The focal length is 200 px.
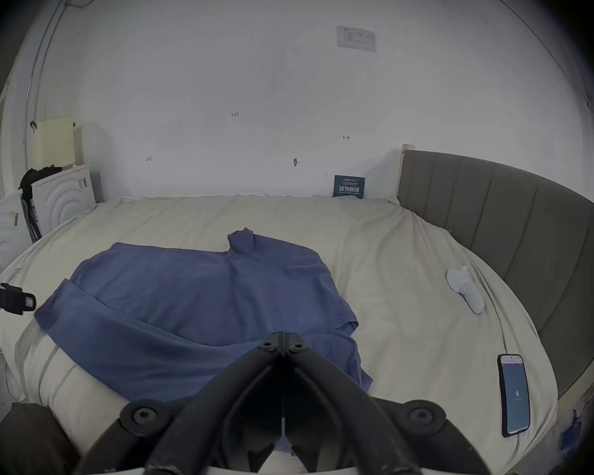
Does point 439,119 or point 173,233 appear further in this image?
point 439,119

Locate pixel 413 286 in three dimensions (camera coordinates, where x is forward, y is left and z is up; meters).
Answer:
(0.363, -0.242, -0.097)

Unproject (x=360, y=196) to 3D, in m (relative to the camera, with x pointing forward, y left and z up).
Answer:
(1.127, -0.370, 0.243)

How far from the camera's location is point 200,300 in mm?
313

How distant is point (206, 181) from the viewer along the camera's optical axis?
112.0cm

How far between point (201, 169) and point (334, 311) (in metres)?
1.148

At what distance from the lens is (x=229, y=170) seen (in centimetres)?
109.2

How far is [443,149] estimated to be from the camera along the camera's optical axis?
0.963m

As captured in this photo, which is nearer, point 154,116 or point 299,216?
point 299,216

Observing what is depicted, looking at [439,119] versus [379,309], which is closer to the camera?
[379,309]

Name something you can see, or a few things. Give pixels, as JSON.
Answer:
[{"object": "grey headboard", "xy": [531, 253]}, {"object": "lit phone", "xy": [514, 396]}]

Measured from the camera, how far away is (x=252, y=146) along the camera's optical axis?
3.392 ft

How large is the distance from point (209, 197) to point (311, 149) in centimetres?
60.7

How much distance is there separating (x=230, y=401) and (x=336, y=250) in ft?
1.479

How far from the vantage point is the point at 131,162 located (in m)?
1.054

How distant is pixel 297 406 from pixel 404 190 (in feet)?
3.467

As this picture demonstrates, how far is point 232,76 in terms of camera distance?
0.854 meters

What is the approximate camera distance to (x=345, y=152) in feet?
3.388
